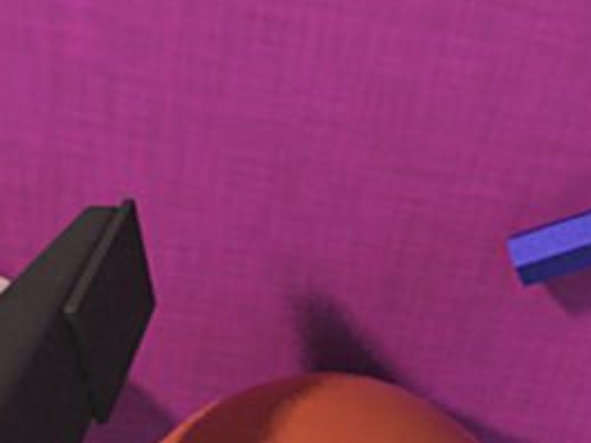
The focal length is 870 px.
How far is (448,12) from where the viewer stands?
10.9 cm

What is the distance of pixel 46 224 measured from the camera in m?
0.14

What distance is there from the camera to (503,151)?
12.1 centimetres

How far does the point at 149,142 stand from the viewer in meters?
0.13

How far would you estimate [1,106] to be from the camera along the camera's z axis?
0.13 m
